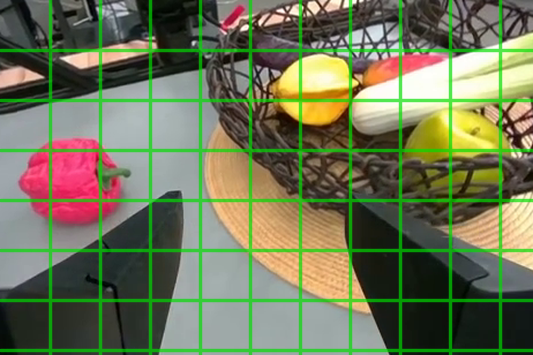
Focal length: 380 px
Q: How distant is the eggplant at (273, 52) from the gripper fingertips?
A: Distance is 29.7 cm.
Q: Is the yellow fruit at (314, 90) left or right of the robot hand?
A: Right for the yellow fruit at (314, 90).
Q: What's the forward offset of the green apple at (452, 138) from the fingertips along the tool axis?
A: 15.8 cm.
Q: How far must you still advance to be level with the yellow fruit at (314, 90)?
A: About 26.4 cm, forward only.
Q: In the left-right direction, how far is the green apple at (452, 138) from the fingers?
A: Probably 14.5 cm right.
